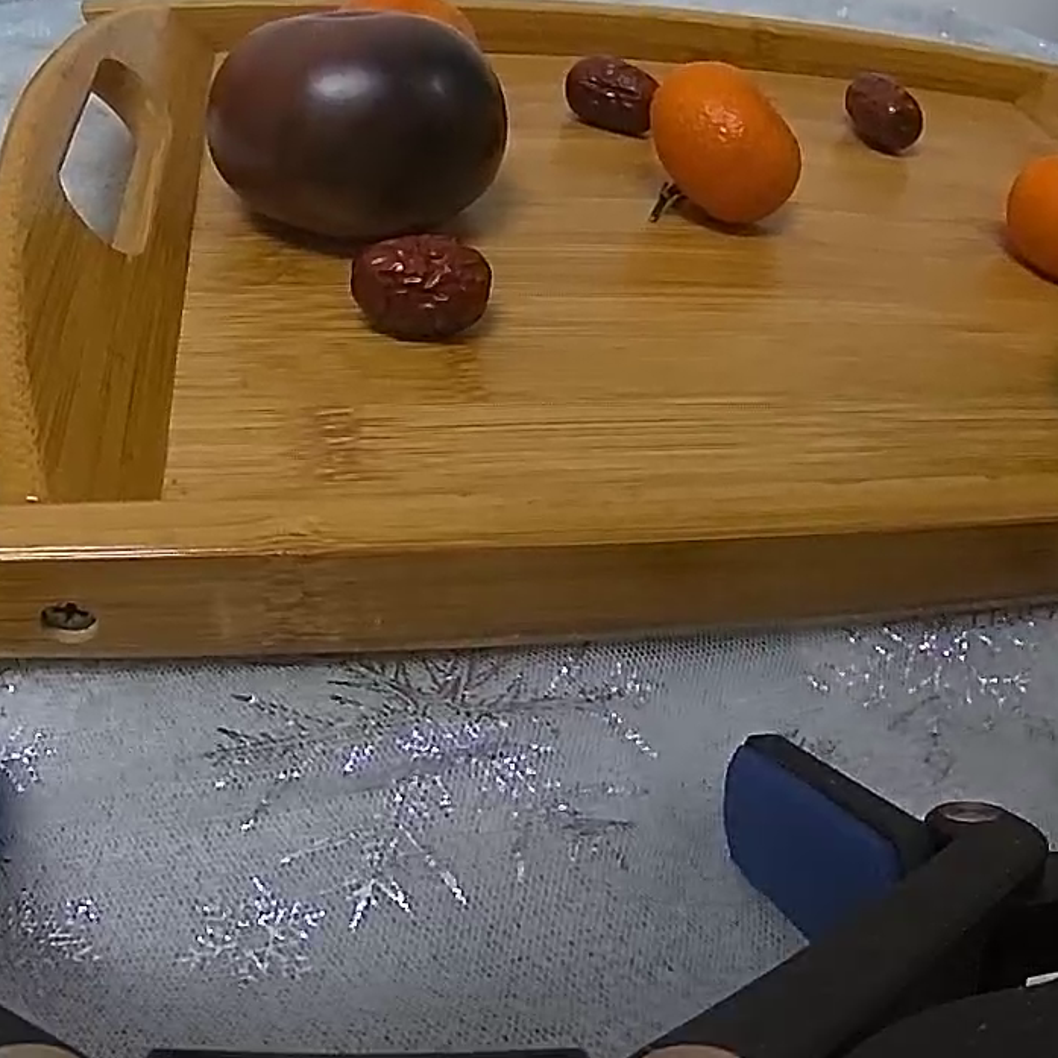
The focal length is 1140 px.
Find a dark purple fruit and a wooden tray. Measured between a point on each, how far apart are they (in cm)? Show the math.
Dark purple fruit: at (351, 126), depth ≈ 21.6 cm
Wooden tray: at (814, 415), depth ≈ 20.0 cm
Gap in the image plane ≈ 10.3 cm
Depth gap = 21.6 − 20.0 = 1.6 cm
Straight-line distance = √(gap in the image plane² + depth gap²) = √(10.3² + 1.6²) = 10.4 cm
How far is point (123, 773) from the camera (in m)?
0.15
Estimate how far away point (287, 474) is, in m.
0.18
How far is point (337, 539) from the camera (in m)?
0.14
